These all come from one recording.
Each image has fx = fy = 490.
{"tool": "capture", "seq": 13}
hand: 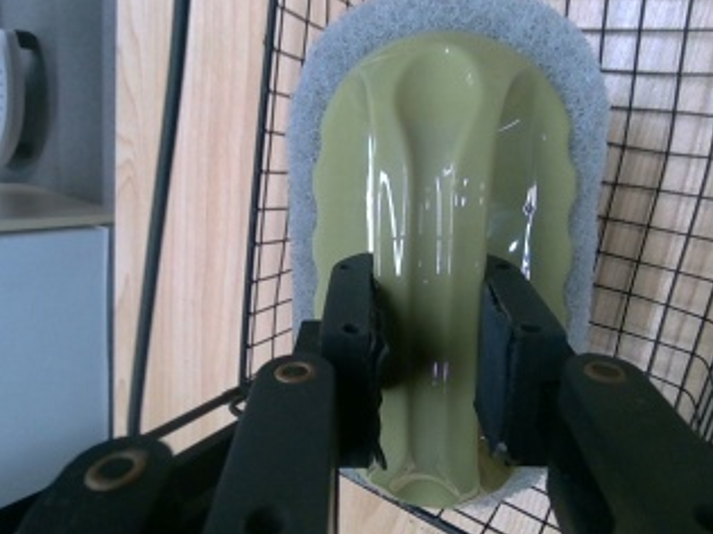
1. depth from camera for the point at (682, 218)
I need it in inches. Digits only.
6.5
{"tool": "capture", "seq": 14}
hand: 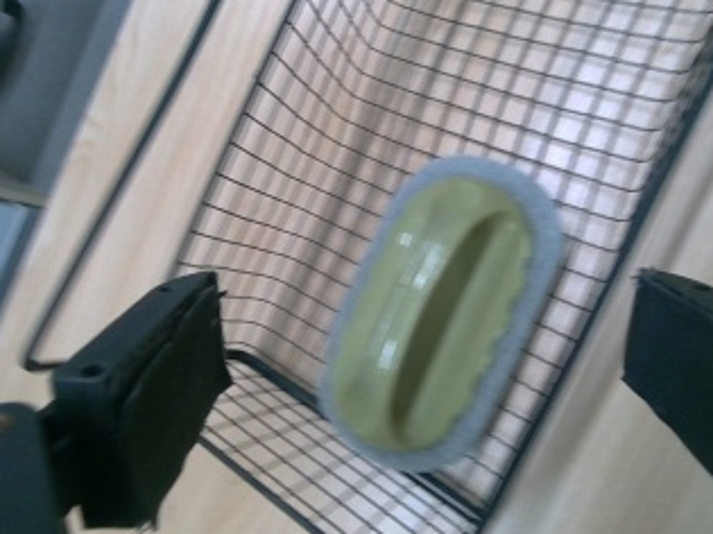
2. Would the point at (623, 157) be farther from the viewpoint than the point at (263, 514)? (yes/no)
no
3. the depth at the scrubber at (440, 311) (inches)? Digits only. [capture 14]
7.2
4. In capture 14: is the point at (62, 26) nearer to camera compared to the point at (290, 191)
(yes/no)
no
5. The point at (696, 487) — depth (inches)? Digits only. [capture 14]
7.1
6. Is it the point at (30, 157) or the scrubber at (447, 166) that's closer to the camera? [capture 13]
scrubber at (447, 166)
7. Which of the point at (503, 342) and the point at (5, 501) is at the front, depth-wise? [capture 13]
point at (503, 342)
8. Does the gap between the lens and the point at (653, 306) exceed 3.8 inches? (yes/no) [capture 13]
yes
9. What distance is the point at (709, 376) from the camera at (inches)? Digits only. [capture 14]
2.9
